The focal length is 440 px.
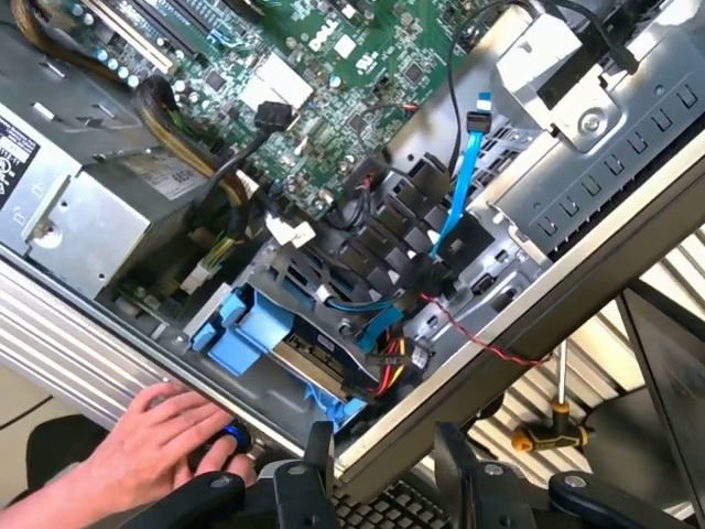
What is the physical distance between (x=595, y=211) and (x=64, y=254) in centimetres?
33.6

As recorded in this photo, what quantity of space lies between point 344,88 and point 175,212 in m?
0.168

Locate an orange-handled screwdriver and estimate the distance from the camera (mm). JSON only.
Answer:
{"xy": [551, 434], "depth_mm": 480}

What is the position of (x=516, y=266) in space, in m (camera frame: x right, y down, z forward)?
(0.110, -0.002, 0.290)

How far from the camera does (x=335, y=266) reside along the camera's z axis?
39.3 cm

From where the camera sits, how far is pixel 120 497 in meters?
0.422

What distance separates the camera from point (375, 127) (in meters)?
0.356

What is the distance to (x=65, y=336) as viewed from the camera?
45.2cm

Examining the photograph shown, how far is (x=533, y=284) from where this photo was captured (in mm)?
244

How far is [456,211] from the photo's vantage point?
0.264 m

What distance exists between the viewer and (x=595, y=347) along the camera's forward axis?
461 millimetres

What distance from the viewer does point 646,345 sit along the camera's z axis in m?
0.330

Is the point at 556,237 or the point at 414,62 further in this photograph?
the point at 414,62

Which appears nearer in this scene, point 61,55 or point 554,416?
point 61,55

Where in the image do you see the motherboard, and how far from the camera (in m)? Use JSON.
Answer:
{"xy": [329, 67], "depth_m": 0.339}

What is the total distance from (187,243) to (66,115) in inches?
5.08

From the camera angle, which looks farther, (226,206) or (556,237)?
(226,206)

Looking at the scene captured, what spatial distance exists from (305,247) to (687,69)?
295 millimetres

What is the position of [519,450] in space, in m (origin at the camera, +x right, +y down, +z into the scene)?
(0.188, 0.203, 0.484)
